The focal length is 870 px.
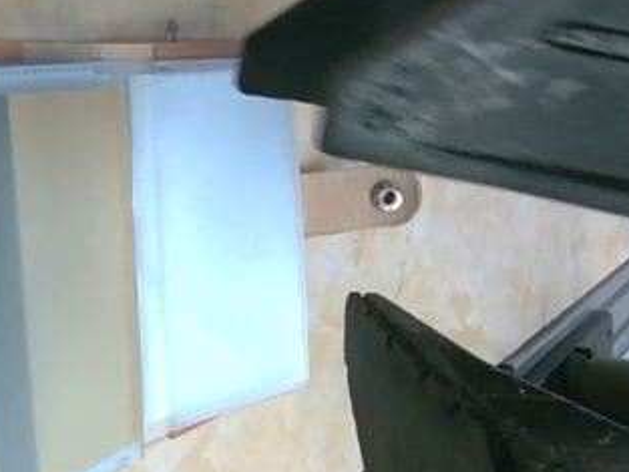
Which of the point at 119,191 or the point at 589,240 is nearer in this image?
the point at 119,191

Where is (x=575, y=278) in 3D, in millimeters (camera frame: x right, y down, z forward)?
(163, 26, 607)

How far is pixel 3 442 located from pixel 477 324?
0.316 m

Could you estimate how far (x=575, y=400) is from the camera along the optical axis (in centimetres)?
54.2

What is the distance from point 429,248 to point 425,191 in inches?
0.99

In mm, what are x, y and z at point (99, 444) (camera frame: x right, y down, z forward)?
(-49, 48, 194)

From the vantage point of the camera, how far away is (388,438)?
130 mm

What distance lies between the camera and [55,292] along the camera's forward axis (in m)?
0.178

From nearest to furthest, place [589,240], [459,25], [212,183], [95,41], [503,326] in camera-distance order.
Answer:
1. [459,25]
2. [95,41]
3. [212,183]
4. [503,326]
5. [589,240]

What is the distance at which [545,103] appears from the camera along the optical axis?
0.138 meters

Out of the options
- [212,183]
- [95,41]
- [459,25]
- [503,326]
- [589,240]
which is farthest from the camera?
[589,240]

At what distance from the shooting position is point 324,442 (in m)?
0.319

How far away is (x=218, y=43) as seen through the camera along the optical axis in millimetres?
244

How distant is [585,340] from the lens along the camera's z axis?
598mm

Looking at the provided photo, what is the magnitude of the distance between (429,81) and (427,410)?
0.048m

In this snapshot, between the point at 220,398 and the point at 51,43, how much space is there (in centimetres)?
10.7

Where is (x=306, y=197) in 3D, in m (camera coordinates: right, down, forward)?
(-0.004, -0.012, 0.287)

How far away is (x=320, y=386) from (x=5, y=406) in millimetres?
160

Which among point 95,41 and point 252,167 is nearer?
point 95,41

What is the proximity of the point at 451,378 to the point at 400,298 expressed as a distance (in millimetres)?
259

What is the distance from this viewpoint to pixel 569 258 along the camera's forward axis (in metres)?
0.590

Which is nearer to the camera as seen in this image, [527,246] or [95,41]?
[95,41]

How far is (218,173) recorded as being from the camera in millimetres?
228
